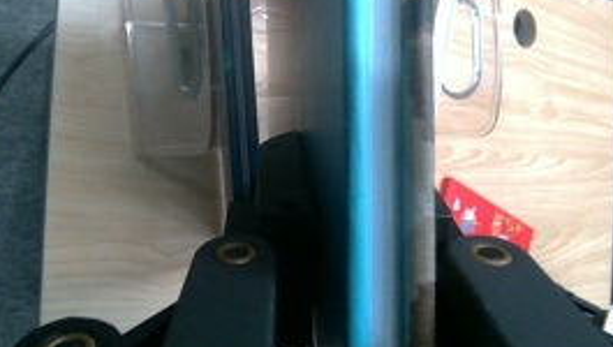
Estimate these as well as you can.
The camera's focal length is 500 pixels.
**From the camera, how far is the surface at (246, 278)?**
2.8 inches

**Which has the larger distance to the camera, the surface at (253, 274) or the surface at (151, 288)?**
the surface at (151, 288)

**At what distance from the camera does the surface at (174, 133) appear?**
15.4 inches

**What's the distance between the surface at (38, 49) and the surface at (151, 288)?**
28.2 inches

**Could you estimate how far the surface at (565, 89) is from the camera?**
28.1 inches

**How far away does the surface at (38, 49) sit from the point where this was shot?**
35.6 inches

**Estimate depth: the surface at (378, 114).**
2.6 inches

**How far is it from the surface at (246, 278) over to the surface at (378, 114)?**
1.1 inches

